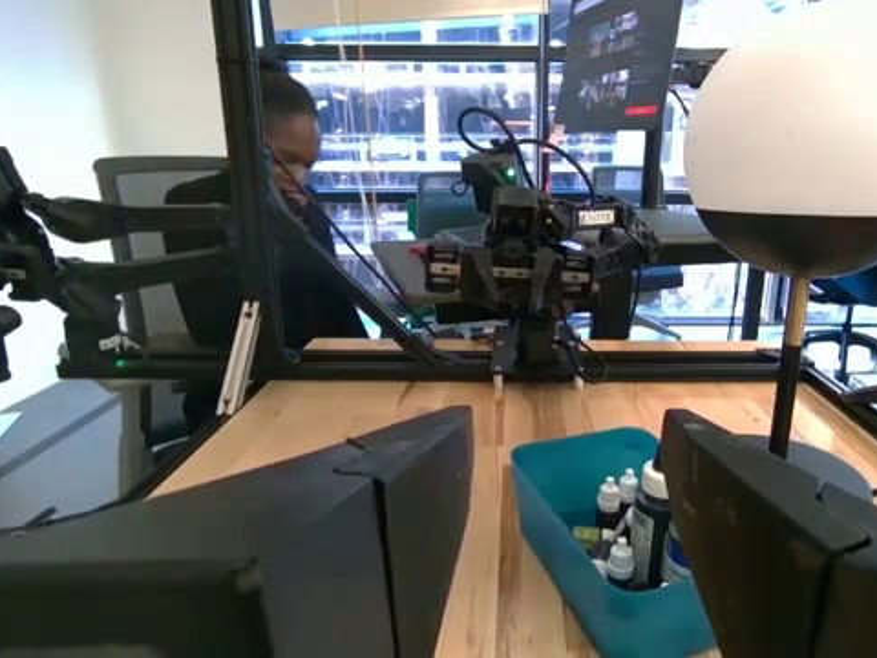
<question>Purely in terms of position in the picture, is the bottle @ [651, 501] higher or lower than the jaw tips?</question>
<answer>lower</answer>
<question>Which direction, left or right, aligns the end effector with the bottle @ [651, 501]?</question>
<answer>right</answer>
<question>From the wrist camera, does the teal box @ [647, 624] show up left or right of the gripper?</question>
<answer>right</answer>
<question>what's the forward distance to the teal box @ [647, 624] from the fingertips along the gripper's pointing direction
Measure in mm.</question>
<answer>157</answer>
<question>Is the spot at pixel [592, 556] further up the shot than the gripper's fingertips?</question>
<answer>no</answer>
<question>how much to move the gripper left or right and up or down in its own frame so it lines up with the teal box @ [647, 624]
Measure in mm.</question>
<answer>62 to the right / 216 down</answer>
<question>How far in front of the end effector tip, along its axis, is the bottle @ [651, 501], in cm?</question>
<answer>23.2</answer>
